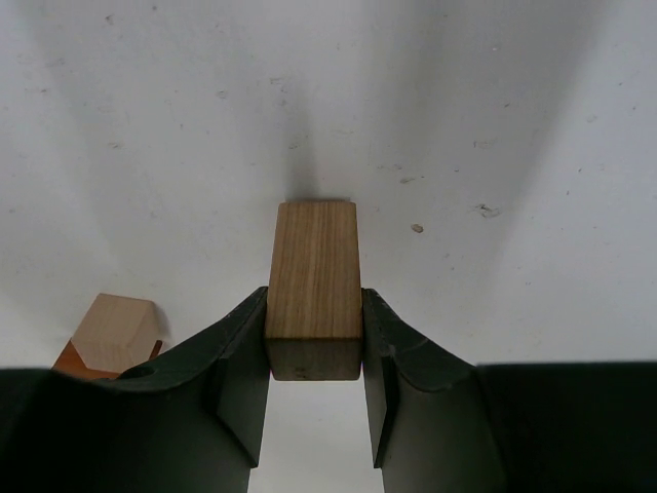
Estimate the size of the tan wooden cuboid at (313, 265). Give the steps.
True size ~ 6.4 cm
Edge pixels: (313, 200), (313, 380)
Size in the image = 380 - 200 = 180 px
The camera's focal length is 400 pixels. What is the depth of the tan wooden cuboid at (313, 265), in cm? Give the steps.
Distance from the camera = focal length * true size / size in the image = 400 * 6.4 / 180 = 14.2 cm
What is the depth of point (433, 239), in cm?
16.8
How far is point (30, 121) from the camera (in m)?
0.14
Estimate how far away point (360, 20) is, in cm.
11.2
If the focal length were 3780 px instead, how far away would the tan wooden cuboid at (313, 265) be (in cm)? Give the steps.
Distance from the camera = focal length * true size / size in the image = 3780 * 6.4 / 180 = 134.4 cm
